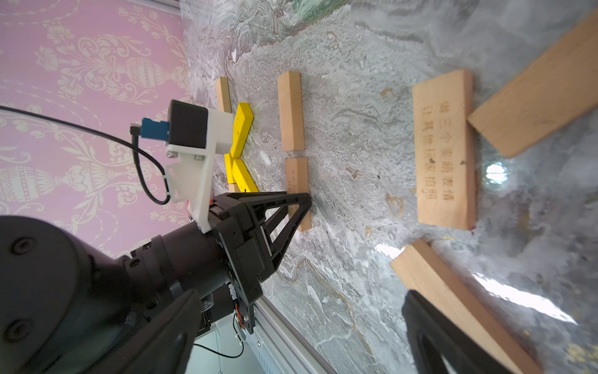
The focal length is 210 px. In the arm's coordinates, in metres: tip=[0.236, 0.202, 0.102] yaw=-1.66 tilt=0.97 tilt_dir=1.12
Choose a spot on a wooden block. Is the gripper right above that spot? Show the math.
Wooden block: pixel (528, 107)
Spot straight below the gripper: (395, 252)
Offset right in the picture ≈ 0.052 m
Offset up in the picture ≈ 0.081 m
Picture right, in the arm's axes = (cos(yaw), sin(yaw)) = (cos(-1.66), sin(-1.66)) = (-0.089, -0.996)
Picture up, in the arm's axes = (-sin(yaw), cos(yaw)) = (0.996, -0.089)
Move = offset right × picture right + offset up × picture up = 0.052 × (-0.089, -0.996) + 0.081 × (0.996, -0.089) = (0.076, -0.059) m
Target = tip + move = (0.236, 0.202) + (0.076, -0.059) = (0.312, 0.143) m
Distance to move = √(0.076² + (-0.059)²) = 0.096 m
Lined up (within 0.02 m)? 0.096 ≥ 0.02, so no
